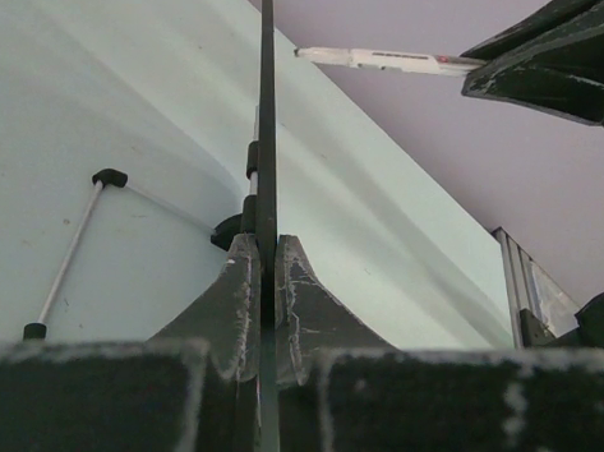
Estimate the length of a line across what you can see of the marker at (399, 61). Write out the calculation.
Real size ≈ 9.9 cm
Edge pixels: (295, 53), (476, 68)
Size in pixels = √((476 - 295)² + (68 - 53)²) = 182 px
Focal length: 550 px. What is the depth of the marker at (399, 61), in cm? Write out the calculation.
Depth = focal length · real size / size in pixels = 550 · 9.9 / 182 = 29.9 cm
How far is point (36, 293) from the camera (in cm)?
30.1
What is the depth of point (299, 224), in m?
0.526
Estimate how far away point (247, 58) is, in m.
0.704
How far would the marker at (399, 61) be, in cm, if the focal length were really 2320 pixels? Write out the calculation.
Depth = focal length · real size / size in pixels = 2320 · 9.9 / 182 = 126.2 cm
